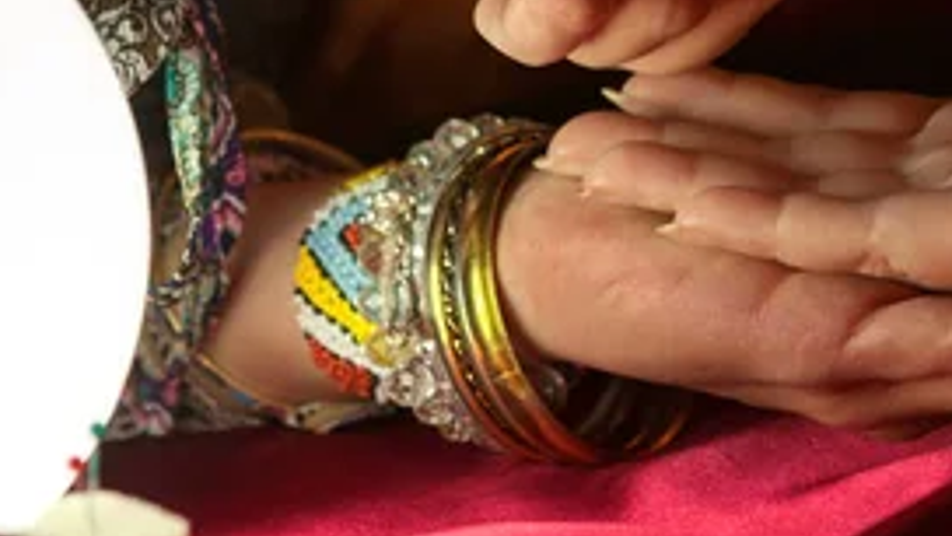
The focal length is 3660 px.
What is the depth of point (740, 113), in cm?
76.1
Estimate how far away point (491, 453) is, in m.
0.781
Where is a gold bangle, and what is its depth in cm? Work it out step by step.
Position in the image: (495, 317)
Endpoints: (488, 162), (561, 460)
Apparent size = sqrt((561 - 488)^2 + (460 - 162)^2) = 307 px
Real size ≈ 6.3 cm
Distance from the camera = focal length * real size / apparent size = 3660 * 6.3 / 307 = 75.1 cm
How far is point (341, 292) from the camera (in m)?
0.763
